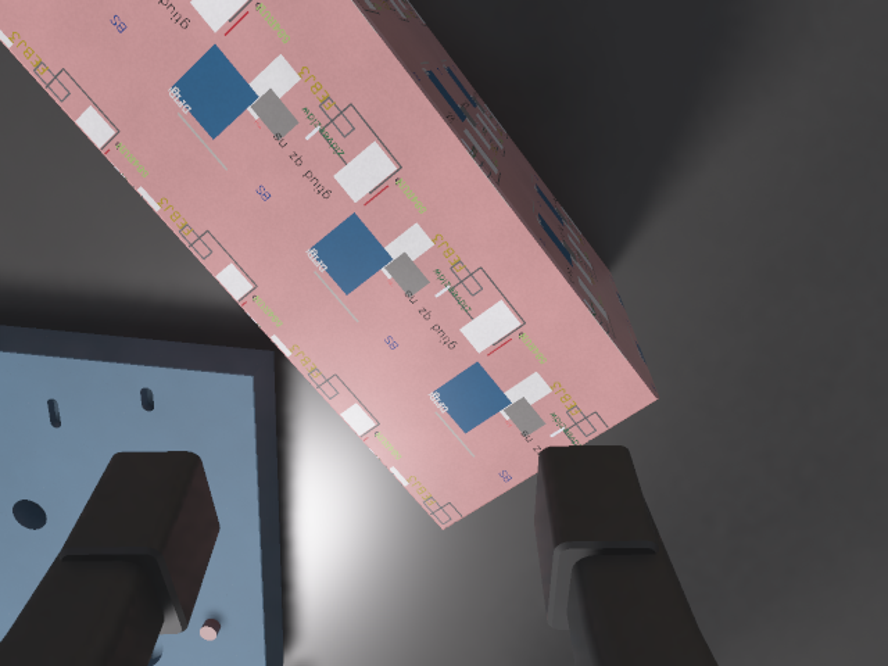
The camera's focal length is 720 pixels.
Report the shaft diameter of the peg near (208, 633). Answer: 1.0cm
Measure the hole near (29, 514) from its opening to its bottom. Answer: 1.5cm
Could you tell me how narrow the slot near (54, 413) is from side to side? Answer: 0.6cm
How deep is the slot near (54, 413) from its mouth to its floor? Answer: 0.5cm
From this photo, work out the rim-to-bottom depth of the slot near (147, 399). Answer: 0.6cm
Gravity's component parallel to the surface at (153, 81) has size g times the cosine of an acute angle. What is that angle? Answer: 90 deg
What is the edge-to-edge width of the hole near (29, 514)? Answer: 1.9cm
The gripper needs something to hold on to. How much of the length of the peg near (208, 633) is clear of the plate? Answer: 0.6cm
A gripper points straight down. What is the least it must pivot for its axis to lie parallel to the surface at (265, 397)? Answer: 0 deg
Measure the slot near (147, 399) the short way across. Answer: 0.6cm
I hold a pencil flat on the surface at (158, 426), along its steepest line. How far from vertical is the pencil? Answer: 90 deg
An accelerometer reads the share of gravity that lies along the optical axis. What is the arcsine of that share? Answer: 68 deg
